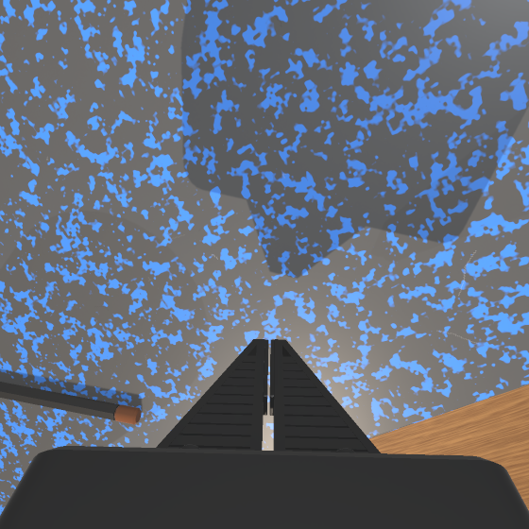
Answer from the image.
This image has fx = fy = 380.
Prompt: what correction lines the end effector up with the pencil near <71, 403>? horizontal and vertical
A rough figure will do. Answer in a sentence.
Response: In the plane normal to the approach direction, the tool must move to align with the pencil near <71, 403> by 10cm to the left and 6cm down.

Prompt: What is the projected distance from the fingertips to the pencil near <71, 403> along the approach direction? A rough figure will do. Answer in a sentence.
Response: The gripper's remaining advance to be level with the pencil near <71, 403> is 2cm.

Prompt: Needed: the hand-frame displacement taking the fingertips to the spot at <187, 35>. A rough figure will do. Answer in a sentence.
Response: The arm brings its fingertips to the spot at <187, 35> by translating the gripper 3cm to the left, 10cm up and 5cm forward.

Prompt: What lateral offset do the fingertips have to make up to be aligned with the spot at <197, 165>? A rough figure will do. Answer in a sentence.
Response: The left/right displacement of the spot at <197, 165> relative to the tool tip is 3cm to the left.

